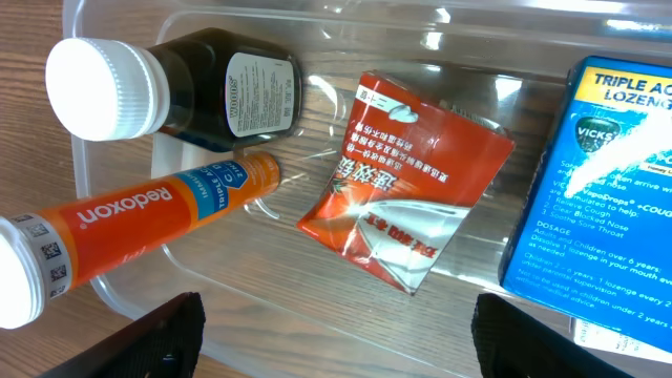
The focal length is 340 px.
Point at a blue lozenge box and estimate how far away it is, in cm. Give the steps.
Pixel: (599, 179)
Edges: (585, 59), (585, 321)
Size in pixels = 321 − 59 = 262 px
Real size ≈ 8.3 cm
Depth = focal length × real size ÷ size in pixels = 340 × 8.3 ÷ 262 = 10.8 cm
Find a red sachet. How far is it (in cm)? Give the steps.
Pixel: (410, 194)
Edges: (365, 269), (439, 108)
Size in pixels = √((439 − 365)² + (269 − 108)²) = 177 px
Real size ≈ 8.2 cm
Depth = focal length × real size ÷ size in pixels = 340 × 8.2 ÷ 177 = 15.8 cm
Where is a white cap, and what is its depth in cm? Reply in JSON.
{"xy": [106, 89], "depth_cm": 9.5}
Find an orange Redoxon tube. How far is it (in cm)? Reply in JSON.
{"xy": [138, 214], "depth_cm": 12.1}
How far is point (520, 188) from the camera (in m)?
0.17
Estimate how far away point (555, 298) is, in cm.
11.3
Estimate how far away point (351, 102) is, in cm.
19.0
